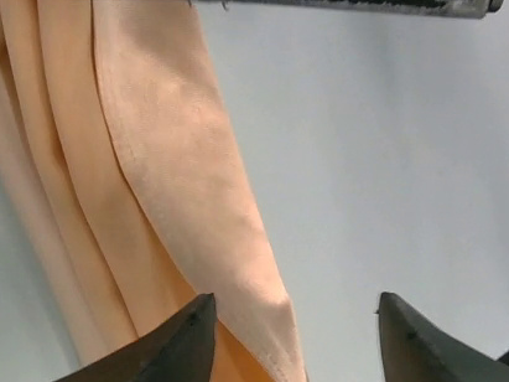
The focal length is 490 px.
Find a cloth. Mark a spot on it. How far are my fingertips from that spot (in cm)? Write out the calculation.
Where the fingertips would meet: pixel (295, 304), depth ≈ 14.9 cm
Cloth: pixel (87, 94), depth ≈ 15.3 cm
Forward = object depth - fingertip depth = 15.3 - 14.9 = 0.4 cm
Right of the fingertips ≈ -6.6 cm
Down from the fingertips ≈ -6.6 cm
Distance = √(forward² + right² + down²) = √(0.4² + (-6.6)² + (-6.6)²) = 9.3 cm
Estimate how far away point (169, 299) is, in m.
0.17
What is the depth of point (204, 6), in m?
0.18
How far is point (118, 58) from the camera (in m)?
0.16
